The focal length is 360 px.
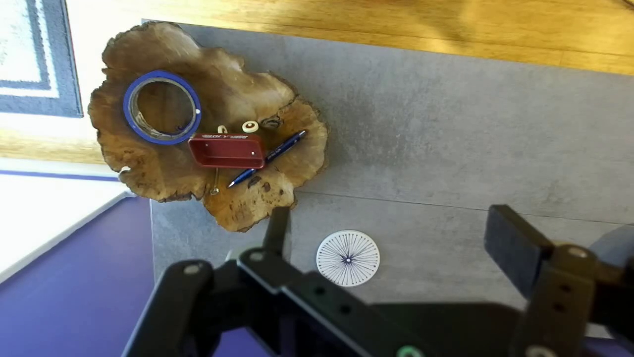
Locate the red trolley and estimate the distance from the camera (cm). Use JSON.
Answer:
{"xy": [228, 151], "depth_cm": 48.8}

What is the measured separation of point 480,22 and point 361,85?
91.8 centimetres

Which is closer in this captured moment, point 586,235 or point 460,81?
point 460,81

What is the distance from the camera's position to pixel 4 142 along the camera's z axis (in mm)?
1418

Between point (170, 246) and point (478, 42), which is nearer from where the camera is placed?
point (170, 246)

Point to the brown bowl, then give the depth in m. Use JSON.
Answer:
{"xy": [148, 166], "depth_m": 0.506}

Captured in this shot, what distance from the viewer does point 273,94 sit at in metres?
0.480

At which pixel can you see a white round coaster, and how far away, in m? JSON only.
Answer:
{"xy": [348, 258], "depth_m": 0.609}

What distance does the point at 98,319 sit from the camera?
1.873ft

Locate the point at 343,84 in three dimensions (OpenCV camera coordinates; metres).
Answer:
(0.033, -0.136, 0.515)

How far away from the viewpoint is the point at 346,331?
77 mm

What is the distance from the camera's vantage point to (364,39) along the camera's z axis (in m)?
1.234

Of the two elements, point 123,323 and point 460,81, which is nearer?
point 460,81

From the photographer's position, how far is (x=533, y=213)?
0.578 metres

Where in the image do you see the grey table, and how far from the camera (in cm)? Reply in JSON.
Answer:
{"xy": [421, 124], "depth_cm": 53.3}

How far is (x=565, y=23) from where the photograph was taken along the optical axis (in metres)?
1.196

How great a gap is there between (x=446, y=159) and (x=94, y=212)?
33.23 inches

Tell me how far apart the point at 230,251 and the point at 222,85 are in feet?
0.881

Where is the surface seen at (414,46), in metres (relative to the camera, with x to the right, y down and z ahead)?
(0.321, -0.452, 1.233)

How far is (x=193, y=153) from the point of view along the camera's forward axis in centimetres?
49.2

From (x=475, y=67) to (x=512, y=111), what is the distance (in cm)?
8.7

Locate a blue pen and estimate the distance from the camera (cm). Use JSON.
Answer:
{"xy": [290, 143], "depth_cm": 49.7}
